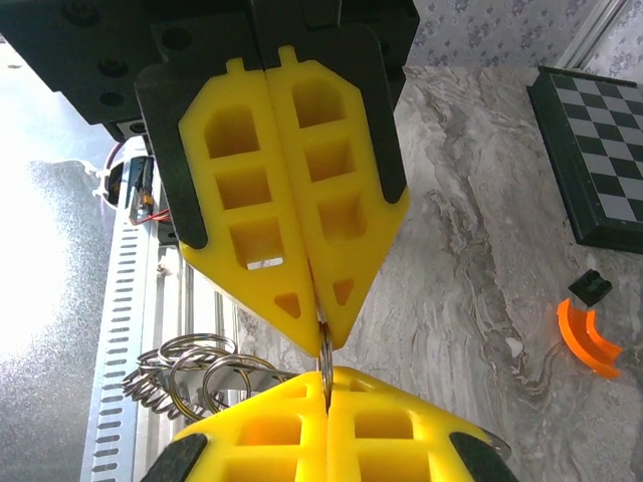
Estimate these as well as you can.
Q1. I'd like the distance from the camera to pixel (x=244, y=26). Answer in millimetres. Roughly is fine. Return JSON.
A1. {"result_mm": 84}

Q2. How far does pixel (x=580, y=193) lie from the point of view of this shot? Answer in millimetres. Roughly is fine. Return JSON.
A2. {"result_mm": 529}

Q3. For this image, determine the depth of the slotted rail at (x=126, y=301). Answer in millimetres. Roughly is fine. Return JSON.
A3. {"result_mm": 400}

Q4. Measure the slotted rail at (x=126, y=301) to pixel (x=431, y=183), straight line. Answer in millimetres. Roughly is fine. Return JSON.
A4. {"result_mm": 408}

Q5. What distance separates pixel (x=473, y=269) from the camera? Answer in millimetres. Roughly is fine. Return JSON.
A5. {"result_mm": 472}

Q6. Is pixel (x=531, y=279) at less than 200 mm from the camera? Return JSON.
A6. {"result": false}

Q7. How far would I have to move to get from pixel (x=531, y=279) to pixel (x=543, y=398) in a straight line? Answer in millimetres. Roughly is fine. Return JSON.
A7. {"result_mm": 142}

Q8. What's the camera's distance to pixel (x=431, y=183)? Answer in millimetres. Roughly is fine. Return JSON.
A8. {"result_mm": 546}

